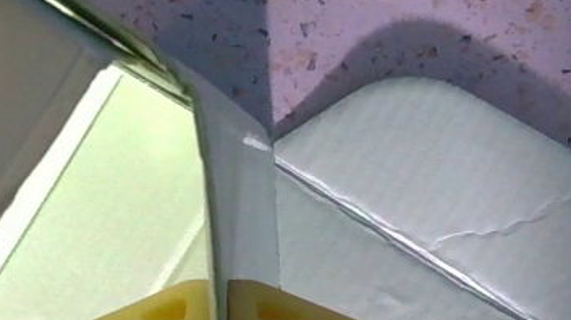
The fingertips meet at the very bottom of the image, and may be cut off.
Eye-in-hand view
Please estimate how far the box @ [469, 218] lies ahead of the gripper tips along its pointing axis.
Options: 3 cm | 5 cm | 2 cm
5 cm
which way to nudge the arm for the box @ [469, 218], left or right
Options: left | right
right
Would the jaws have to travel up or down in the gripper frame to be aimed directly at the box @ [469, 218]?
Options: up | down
down
